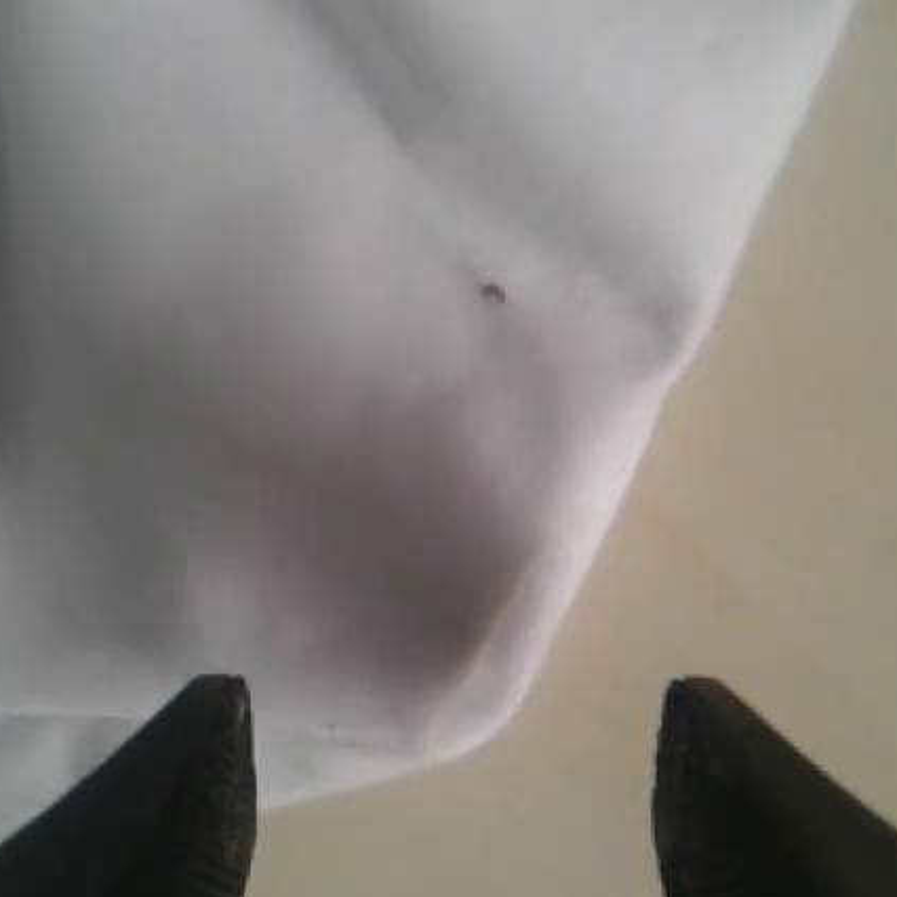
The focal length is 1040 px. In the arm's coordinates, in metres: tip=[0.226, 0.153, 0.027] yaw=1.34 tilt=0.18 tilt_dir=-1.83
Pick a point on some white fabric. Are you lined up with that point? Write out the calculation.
White fabric: pixel (281, 331)
Where the gripper would land: (488, 604)
Gap right in the image ≈ -0.031 m
Gap up in the image ≈ 0.039 m
Image right, in the arm's axes = (cos(yaw), sin(yaw)) = (cos(1.34), sin(1.34)) = (0.229, 0.973)
Image up, in the arm's axes = (-sin(yaw), cos(yaw)) = (-0.973, 0.229)
Move = gap right × image right + gap up × image up = -0.031 × (0.229, 0.973) + 0.039 × (-0.973, 0.229) = (-0.045, -0.021) m
Target = tip + move = (0.226, 0.153) + (-0.045, -0.021) = (0.181, 0.132) m
Length of the move = √((-0.045)² + (-0.021)²) = 0.050 m
Lined up (within 0.02 m)? 0.050 ≥ 0.02, so no
